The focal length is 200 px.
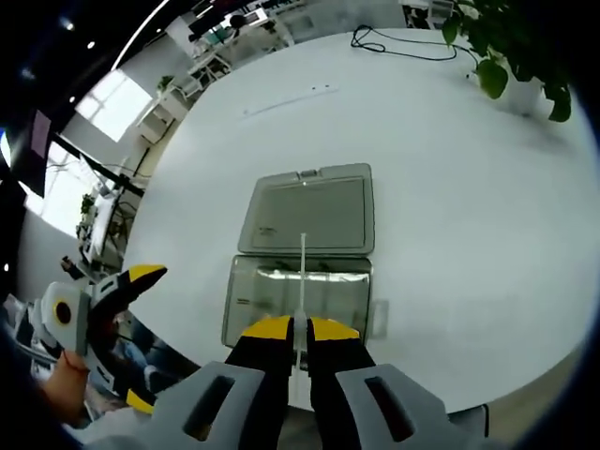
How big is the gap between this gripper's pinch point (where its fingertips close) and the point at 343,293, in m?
0.096

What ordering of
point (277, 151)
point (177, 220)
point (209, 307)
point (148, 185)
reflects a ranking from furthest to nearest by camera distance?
point (148, 185), point (177, 220), point (277, 151), point (209, 307)

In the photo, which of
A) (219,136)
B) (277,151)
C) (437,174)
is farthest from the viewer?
(219,136)

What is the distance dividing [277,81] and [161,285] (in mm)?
639

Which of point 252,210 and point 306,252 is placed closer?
point 306,252

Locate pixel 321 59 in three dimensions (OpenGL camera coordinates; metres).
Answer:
(0.064, 0.538, -0.455)

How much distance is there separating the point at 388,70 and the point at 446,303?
0.490 metres

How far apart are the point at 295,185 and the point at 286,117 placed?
21.1 cm

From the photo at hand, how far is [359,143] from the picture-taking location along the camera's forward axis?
27.6cm

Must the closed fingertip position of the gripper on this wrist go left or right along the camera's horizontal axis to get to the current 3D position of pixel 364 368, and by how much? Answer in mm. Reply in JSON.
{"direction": "right", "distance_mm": 20}

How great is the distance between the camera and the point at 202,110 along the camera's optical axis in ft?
2.156

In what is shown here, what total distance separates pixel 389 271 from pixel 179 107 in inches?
158.21

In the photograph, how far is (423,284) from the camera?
0.586ft

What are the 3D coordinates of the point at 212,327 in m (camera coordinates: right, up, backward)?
(-0.138, -0.154, -0.259)

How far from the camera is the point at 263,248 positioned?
238mm

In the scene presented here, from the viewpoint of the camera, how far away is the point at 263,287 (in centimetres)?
25.0

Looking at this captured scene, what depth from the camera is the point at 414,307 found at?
0.174 m

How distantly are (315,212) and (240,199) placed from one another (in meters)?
0.157

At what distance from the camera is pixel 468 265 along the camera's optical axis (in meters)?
0.161

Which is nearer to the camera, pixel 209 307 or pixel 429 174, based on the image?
pixel 429 174

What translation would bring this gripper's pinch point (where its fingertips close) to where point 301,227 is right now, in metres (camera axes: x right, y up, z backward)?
(-0.003, 0.064, -0.108)

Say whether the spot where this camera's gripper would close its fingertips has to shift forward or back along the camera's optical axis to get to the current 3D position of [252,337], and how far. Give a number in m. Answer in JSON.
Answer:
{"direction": "back", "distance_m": 0.046}

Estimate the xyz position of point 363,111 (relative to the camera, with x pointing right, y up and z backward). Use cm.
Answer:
(11.3, 21.3, -30.0)

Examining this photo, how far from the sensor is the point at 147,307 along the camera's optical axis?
1.142 ft

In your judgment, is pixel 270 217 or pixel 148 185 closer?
pixel 270 217

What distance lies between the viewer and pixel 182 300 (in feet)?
1.001

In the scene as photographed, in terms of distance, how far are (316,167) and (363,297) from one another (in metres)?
0.196
